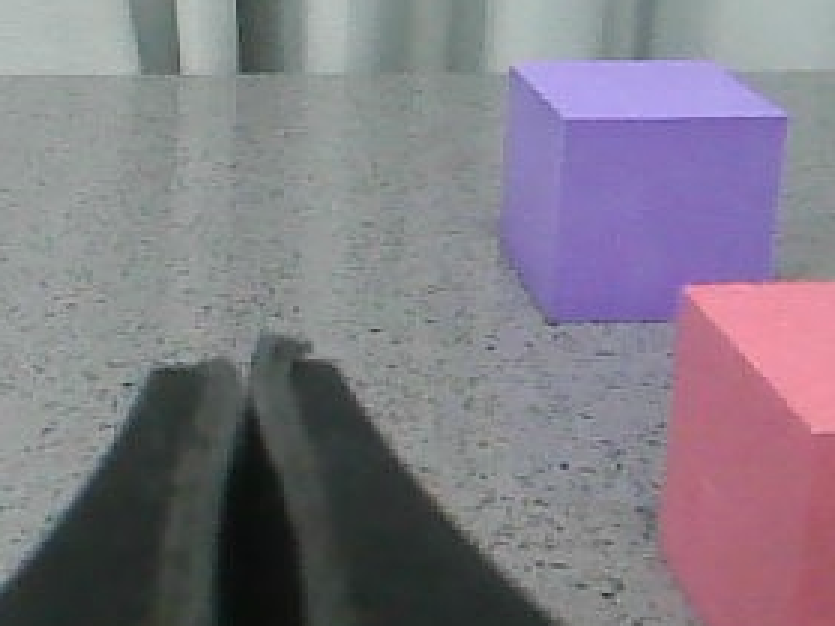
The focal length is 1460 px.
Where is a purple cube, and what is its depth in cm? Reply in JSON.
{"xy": [638, 163], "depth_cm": 39.3}
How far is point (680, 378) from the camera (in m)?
0.289
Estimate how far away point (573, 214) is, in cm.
39.8
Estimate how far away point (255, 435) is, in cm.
10.4
